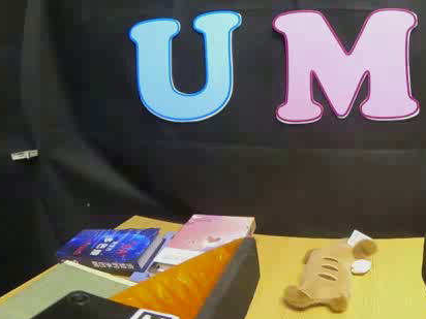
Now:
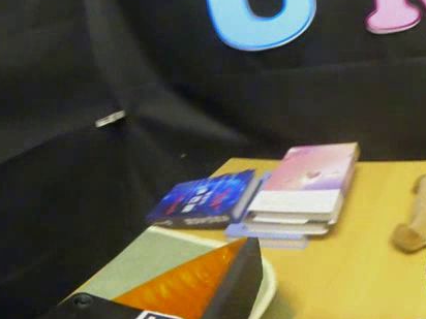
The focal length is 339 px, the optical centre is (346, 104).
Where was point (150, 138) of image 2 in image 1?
[59, 183]
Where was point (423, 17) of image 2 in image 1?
[325, 113]
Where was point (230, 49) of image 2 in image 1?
[149, 114]
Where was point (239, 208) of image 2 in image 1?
[144, 259]
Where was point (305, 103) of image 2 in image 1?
[208, 176]
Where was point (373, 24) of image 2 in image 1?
[281, 114]
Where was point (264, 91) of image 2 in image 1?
[172, 159]
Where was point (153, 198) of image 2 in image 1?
[58, 239]
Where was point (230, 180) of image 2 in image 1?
[135, 234]
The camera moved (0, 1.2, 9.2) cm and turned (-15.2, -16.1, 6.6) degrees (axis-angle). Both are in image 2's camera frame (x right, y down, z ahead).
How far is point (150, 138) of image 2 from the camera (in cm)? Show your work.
Same point in image 1: (59, 183)
Lens distortion: too large to triangulate
Estimated depth ~ 106.9 cm
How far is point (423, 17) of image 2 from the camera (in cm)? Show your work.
Same point in image 1: (325, 113)
Lens distortion: too large to triangulate
Estimated depth ~ 72.4 cm
